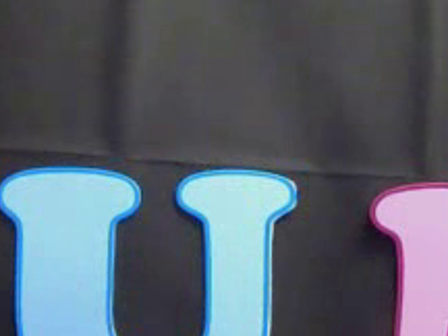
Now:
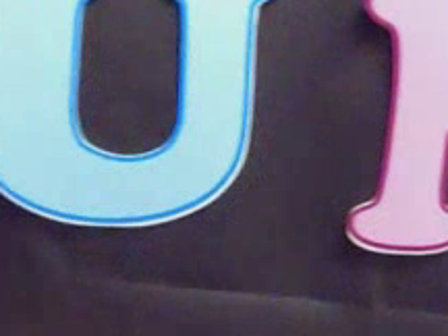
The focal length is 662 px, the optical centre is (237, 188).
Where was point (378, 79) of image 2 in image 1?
[384, 282]
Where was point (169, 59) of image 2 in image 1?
[195, 273]
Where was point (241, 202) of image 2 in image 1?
out of view
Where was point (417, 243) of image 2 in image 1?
out of view
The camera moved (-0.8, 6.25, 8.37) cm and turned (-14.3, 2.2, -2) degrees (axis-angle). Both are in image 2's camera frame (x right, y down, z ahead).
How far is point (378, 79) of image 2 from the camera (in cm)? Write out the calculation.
Same point in image 1: (384, 282)
Lens distortion: too large to triangulate
Depth: about 66.0 cm
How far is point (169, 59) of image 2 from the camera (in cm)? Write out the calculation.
Same point in image 1: (195, 273)
Lens distortion: too large to triangulate
Depth: about 64.9 cm
